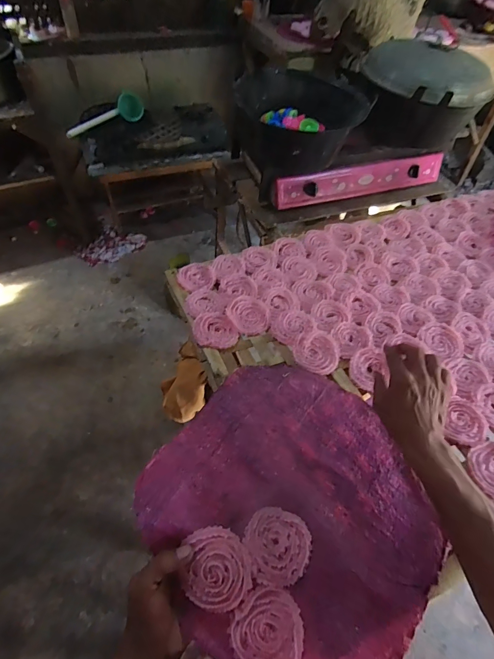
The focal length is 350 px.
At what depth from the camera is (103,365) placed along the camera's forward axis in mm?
1527

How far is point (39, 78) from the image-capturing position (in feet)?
4.877

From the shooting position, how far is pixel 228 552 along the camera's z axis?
37.5cm

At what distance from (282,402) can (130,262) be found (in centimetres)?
159.1

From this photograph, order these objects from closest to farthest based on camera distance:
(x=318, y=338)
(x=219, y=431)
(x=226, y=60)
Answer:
(x=219, y=431) < (x=318, y=338) < (x=226, y=60)

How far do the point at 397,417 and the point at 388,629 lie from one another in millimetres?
214

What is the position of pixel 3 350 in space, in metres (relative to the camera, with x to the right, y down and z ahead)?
(-1.087, 0.093, 1.547)

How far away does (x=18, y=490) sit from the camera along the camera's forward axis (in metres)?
1.209

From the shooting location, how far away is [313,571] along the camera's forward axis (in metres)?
0.380

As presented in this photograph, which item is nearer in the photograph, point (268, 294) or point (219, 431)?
point (219, 431)

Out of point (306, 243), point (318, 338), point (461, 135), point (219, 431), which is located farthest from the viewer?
point (461, 135)

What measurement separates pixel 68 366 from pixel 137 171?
0.952m

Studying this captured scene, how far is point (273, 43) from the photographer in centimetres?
144.9

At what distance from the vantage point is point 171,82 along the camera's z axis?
71.16 inches

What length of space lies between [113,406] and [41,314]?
65.2cm

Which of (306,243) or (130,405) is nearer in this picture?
(306,243)

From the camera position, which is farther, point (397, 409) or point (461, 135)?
point (461, 135)

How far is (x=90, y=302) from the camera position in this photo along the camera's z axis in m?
1.714

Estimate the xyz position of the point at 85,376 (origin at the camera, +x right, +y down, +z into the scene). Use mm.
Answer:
(-694, 201, 1491)

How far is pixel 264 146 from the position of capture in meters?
1.054

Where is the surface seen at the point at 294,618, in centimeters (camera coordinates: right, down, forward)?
(4.9, 29.8, 35.8)

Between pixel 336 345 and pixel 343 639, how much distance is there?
0.370 metres

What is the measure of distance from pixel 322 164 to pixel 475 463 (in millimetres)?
931
